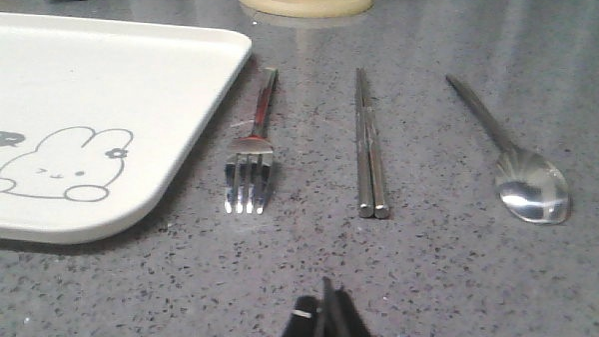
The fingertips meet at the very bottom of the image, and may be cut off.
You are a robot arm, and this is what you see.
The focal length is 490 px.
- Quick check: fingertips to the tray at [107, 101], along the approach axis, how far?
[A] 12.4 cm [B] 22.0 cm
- [B] 22.0 cm
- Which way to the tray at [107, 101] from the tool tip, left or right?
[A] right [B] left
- [B] left
